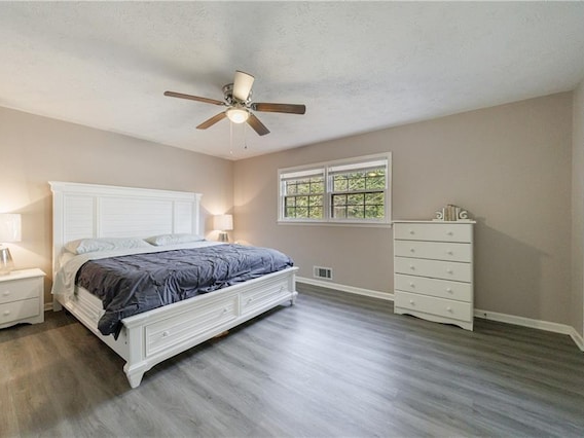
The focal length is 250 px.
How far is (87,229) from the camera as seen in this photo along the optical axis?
11.0 ft

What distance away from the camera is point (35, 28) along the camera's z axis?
64.1 inches

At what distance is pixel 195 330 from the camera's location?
2217 millimetres

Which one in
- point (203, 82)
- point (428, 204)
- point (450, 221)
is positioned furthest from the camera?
point (428, 204)

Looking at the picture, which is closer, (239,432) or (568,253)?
(239,432)

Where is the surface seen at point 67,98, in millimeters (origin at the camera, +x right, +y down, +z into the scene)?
(-2460, -1318, 2602)

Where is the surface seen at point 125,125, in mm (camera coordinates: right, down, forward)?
(-2377, -1325, 3444)

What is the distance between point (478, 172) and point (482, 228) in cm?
68

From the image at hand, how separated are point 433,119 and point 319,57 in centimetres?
215

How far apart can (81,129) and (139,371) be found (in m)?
3.43

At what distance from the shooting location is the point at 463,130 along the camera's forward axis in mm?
3234

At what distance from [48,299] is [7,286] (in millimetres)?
712

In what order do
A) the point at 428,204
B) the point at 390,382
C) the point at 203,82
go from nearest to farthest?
1. the point at 390,382
2. the point at 203,82
3. the point at 428,204

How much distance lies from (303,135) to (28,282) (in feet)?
12.8

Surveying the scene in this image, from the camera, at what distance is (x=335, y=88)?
8.41 ft

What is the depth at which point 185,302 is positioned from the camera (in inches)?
82.5

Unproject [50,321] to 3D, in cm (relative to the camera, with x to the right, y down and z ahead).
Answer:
(-280, 118, 274)

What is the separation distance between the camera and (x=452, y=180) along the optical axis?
3.30 metres

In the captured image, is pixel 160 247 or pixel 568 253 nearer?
pixel 568 253

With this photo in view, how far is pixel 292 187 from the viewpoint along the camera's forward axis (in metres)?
4.82

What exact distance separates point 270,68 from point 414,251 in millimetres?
2569

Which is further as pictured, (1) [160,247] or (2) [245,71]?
(1) [160,247]

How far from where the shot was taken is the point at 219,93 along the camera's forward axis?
2.57 m
